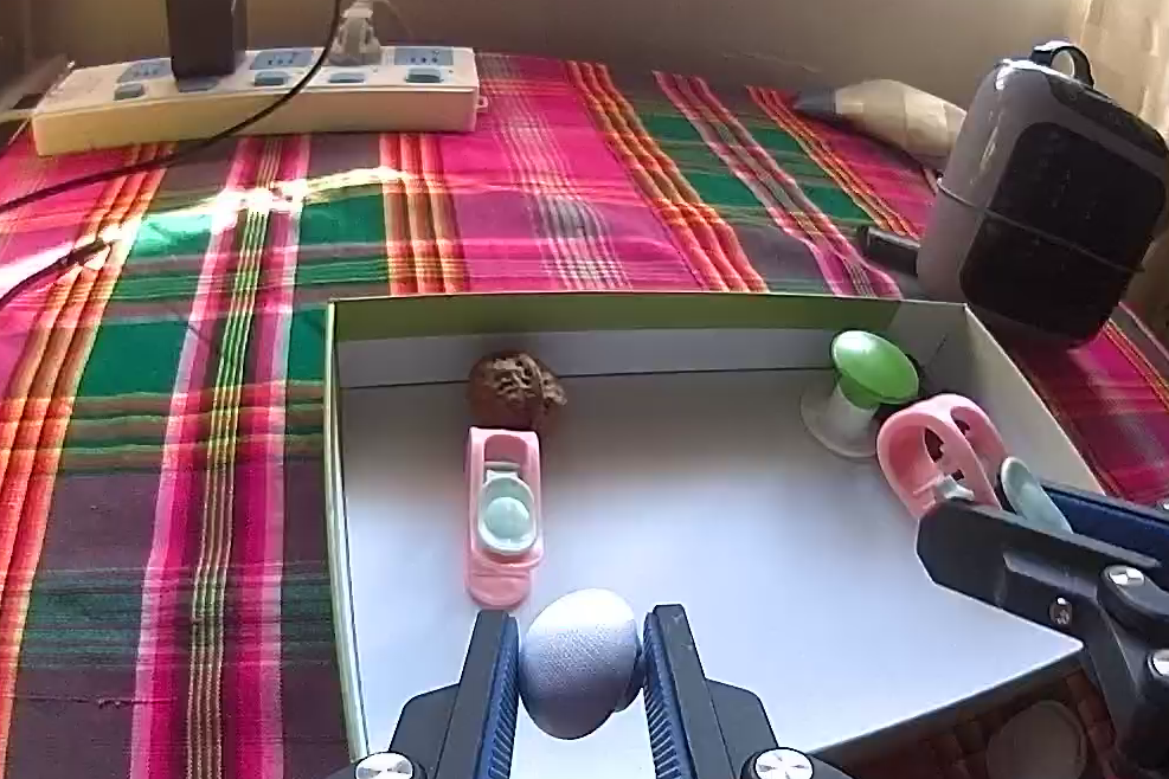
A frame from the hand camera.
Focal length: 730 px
Q1. Which wording, farther from or closer to, turns 'the white ball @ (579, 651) is ___ the lens than the walnut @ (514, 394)' into a correct statement?
A1. closer to

Q2. If the rule is 'grab the white ball unless it is closer to the camera than the walnut', should the white ball be grabbed?
A2. no

